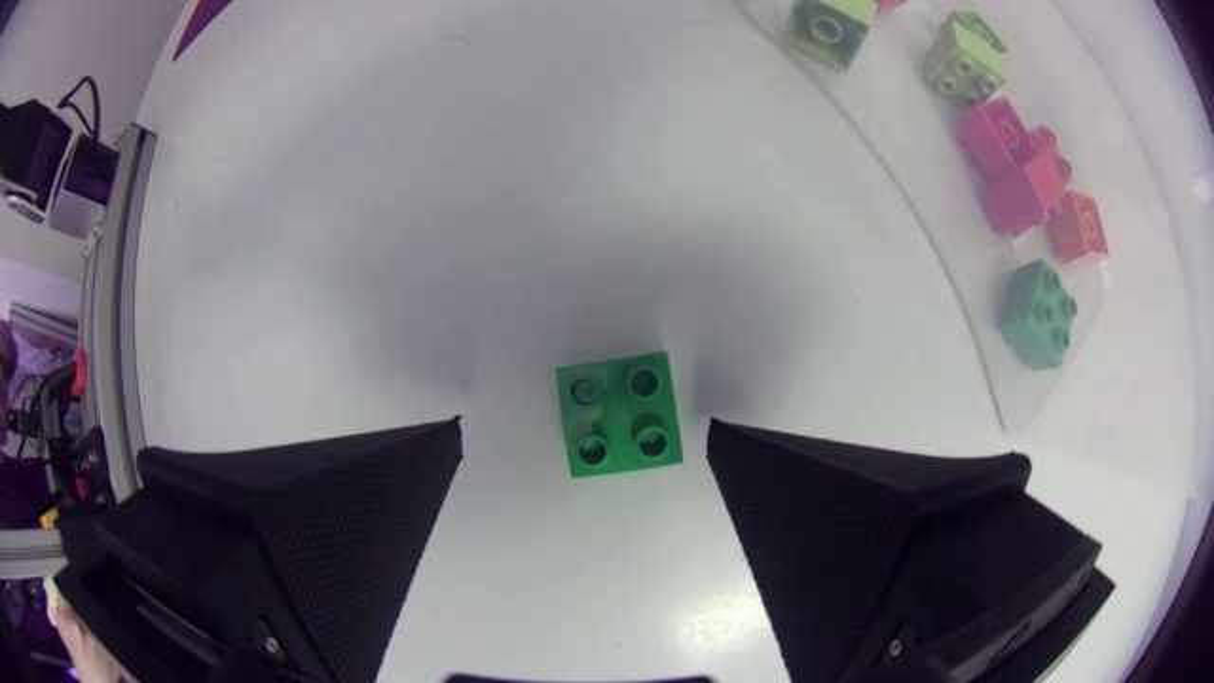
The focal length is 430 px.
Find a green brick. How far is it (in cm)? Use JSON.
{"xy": [619, 416], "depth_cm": 11.5}
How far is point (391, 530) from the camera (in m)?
0.070
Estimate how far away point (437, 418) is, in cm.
14.1
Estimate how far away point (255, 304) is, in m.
0.161
